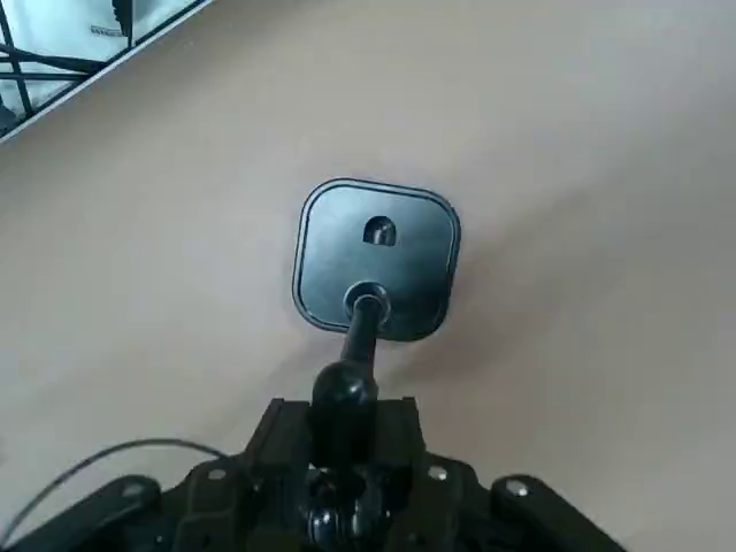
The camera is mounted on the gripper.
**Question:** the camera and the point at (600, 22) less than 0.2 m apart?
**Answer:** No.

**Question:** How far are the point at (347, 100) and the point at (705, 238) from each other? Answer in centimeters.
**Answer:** 30.9 cm.

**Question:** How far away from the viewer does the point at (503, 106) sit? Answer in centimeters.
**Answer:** 35.0 cm.

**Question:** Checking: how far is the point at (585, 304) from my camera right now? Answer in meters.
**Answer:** 0.365 m.

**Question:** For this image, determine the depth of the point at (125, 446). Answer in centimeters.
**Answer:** 38.7 cm.

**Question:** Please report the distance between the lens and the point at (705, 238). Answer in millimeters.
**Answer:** 357 mm.

